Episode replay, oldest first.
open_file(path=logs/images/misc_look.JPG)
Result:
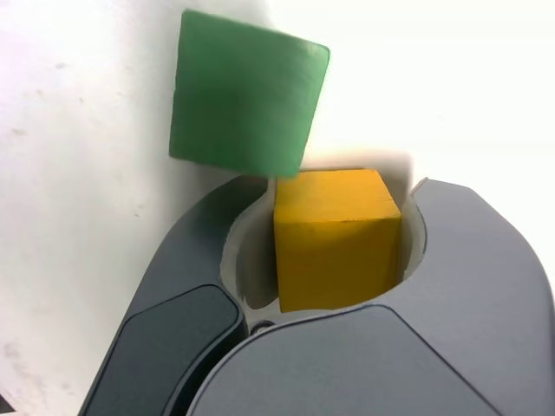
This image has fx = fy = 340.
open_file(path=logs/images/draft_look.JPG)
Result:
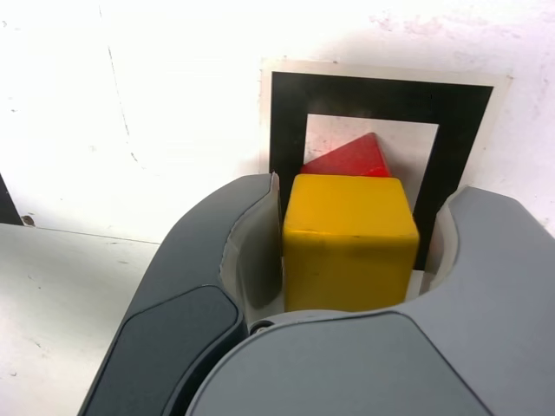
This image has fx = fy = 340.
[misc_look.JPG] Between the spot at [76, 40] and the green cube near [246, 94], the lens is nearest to the green cube near [246, 94].
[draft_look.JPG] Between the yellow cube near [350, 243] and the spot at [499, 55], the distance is 11.0 centimeters.
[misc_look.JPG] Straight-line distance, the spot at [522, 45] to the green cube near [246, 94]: 11.3 centimeters.
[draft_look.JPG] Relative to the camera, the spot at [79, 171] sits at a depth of 20.0 centimeters.
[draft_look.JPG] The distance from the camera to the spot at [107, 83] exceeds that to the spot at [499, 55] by 3.0 centimeters.
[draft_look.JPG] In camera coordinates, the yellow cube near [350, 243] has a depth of 10.1 centimeters.
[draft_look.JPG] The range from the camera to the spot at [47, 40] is 16.3 centimeters.
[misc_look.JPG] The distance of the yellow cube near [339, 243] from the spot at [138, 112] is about 9.2 centimeters.
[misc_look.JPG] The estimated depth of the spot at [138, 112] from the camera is 13.2 centimeters.
